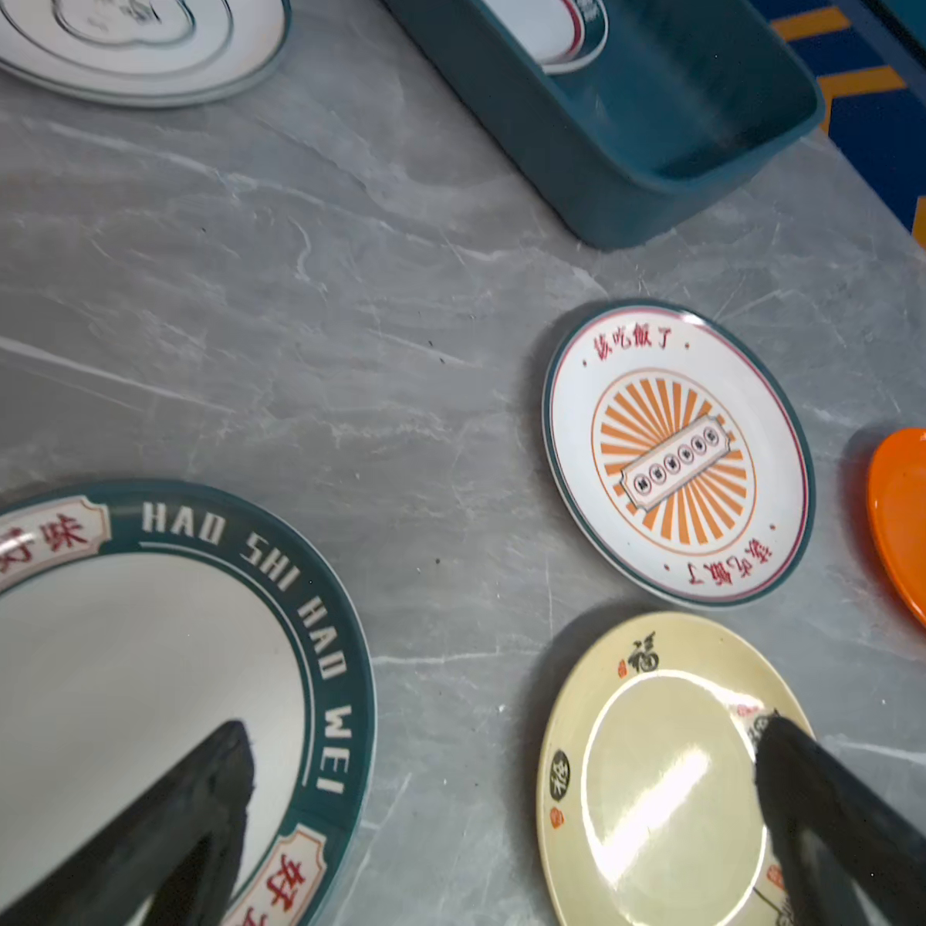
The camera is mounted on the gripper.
**How far vertically does the cream plate at x=658, y=770 sit from the gripper's forward line, in the gripper's own frame? Use centimeters. Answer in a sentence.**
You need 15.0 centimeters down.

**how far from the green-rimmed plate at x=66, y=682 are the gripper tips right now
Use centimeters. Tell me briefly.**
About 19.0 centimeters.

**Would lining up on the cream plate at x=658, y=770 mean heading right? True or false?**
true

